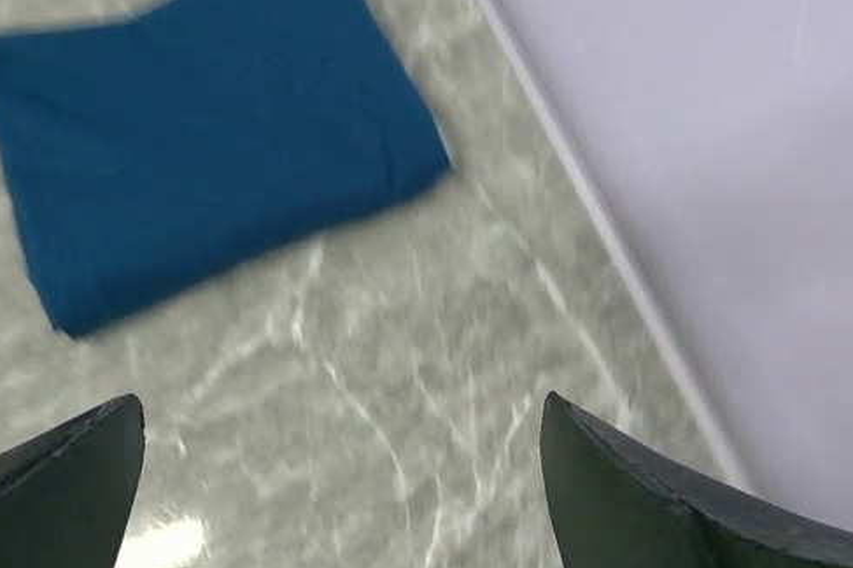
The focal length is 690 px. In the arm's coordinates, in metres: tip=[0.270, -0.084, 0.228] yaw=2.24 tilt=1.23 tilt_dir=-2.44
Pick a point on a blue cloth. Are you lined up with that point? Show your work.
Blue cloth: at (191, 135)
Where the gripper would land if it went straight down: (393, 511)
Offset right in the image ≈ -0.112 m
Offset up in the image ≈ 0.205 m
Image right, in the arm's axes = (cos(yaw), sin(yaw)) = (cos(2.24), sin(2.24)) = (-0.620, 0.784)
Image up, in the arm's axes = (-sin(yaw), cos(yaw)) = (-0.784, -0.620)
Move = offset right × image right + offset up × image up = -0.112 × (-0.620, 0.784) + 0.205 × (-0.784, -0.620) = (-0.091, -0.215) m
New position = tip + move = (0.270, -0.084) + (-0.091, -0.215) = (0.179, -0.299) m
Length of the move = √((-0.091)² + (-0.215)²) = 0.233 m
Lined up (within 0.02 m)? 0.233 ≥ 0.02, so no
